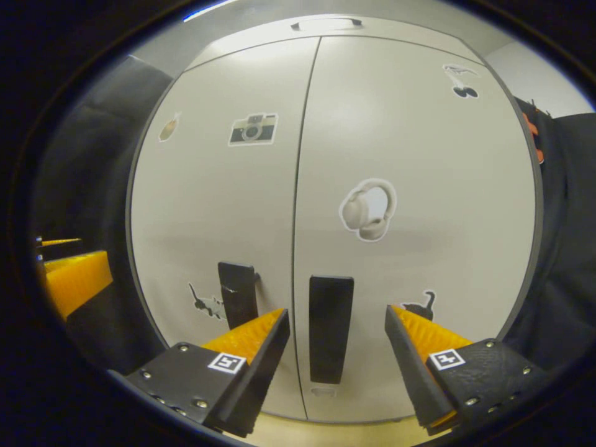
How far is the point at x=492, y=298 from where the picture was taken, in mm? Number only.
117
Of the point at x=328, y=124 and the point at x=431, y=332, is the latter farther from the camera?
nope
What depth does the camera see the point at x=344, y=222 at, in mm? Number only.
152
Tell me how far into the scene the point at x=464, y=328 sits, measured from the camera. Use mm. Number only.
124
